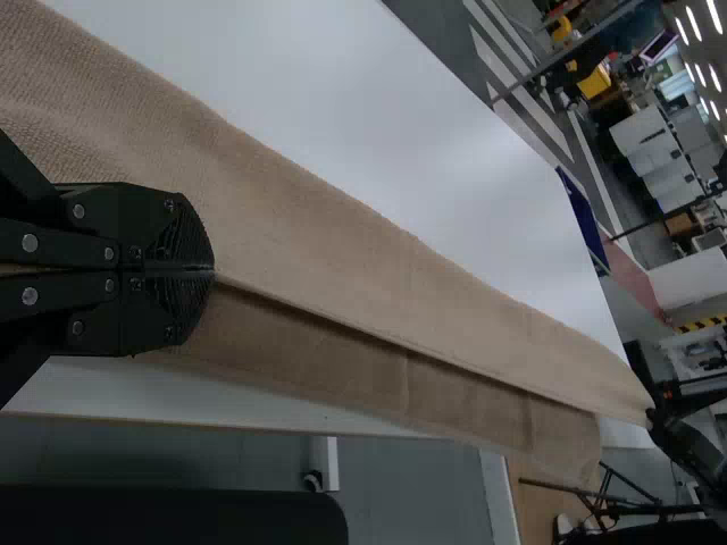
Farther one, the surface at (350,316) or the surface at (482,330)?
the surface at (482,330)
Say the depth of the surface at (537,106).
roughly 5.571 m
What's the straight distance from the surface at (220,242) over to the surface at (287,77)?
roughly 0.214 m
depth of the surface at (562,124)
roughly 6.250 m
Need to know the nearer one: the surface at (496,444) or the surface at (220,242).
the surface at (220,242)
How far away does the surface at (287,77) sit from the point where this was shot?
roughly 0.410 m
